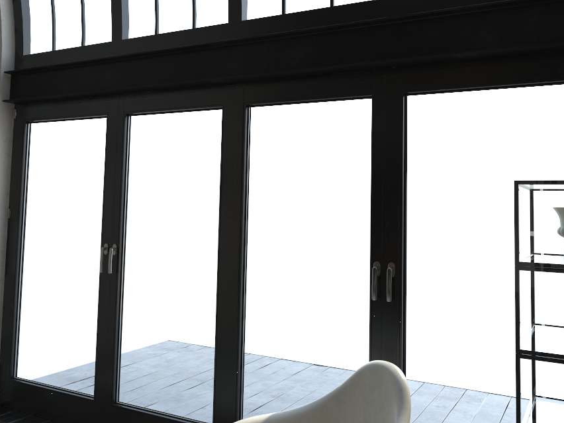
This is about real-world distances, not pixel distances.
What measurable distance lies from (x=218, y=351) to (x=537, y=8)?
8.68 ft

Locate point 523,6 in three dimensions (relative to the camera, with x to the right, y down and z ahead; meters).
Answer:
(1.20, -1.01, 2.85)

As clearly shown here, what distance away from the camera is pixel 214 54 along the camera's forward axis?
3713mm

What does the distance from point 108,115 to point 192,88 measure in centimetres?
75

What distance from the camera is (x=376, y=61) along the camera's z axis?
3.14m

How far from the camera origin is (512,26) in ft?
9.44

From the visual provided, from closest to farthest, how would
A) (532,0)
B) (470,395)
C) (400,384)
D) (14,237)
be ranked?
1. (400,384)
2. (532,0)
3. (14,237)
4. (470,395)

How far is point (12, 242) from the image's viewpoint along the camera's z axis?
4647 millimetres

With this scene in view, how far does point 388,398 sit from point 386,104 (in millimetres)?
1547

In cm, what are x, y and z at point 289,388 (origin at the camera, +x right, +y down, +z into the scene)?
(7, 157, 538)

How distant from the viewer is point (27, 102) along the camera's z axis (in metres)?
4.62

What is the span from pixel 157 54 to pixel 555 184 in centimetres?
282

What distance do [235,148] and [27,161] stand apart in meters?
2.00

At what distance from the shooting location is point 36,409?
4.48 m

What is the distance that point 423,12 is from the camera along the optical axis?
3.02 metres

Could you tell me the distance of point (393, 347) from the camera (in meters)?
3.20

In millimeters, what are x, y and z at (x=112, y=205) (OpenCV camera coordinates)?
(-1210, -44, 4159)

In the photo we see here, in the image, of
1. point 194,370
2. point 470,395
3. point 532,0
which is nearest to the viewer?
point 532,0

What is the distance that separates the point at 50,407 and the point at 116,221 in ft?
4.90

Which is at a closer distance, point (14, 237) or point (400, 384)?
point (400, 384)

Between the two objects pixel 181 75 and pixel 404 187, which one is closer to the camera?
pixel 404 187

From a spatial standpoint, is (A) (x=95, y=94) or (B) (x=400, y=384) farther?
(A) (x=95, y=94)

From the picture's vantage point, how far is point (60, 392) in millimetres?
4364
